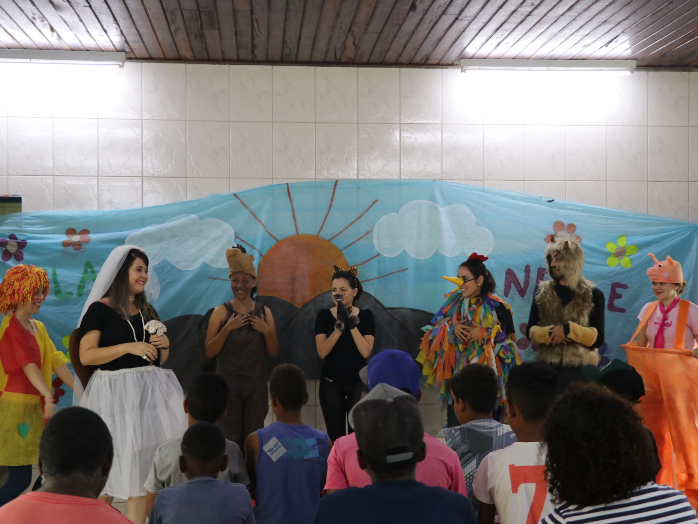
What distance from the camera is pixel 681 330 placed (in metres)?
3.66

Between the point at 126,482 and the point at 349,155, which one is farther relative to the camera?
the point at 349,155

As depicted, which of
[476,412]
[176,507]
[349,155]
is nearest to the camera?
[176,507]

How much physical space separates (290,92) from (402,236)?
4.32ft

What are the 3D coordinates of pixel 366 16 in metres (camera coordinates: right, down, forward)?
(0.10, -1.46, 3.67)

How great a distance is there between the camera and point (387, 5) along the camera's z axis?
3.50m

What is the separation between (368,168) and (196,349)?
174 centimetres

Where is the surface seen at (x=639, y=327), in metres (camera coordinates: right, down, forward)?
(1.80, 0.41, 3.79)

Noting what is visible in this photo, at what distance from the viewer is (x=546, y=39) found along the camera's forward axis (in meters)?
4.04

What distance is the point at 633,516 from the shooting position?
1186 mm

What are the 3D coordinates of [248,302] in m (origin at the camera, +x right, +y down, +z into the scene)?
(-0.63, 0.26, 3.90)

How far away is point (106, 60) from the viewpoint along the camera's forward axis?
168 inches

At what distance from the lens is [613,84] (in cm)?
458

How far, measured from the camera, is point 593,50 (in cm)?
426

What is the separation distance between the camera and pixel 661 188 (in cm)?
455

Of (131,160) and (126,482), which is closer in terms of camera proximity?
(126,482)

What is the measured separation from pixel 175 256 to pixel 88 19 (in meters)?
1.53

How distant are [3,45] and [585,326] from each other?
13.9ft

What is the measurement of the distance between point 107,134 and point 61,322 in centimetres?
133

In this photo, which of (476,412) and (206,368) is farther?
(206,368)

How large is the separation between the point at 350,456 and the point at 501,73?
3521mm

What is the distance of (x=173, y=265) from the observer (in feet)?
13.7

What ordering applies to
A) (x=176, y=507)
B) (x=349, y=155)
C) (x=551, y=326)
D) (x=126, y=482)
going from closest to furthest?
1. (x=176, y=507)
2. (x=126, y=482)
3. (x=551, y=326)
4. (x=349, y=155)
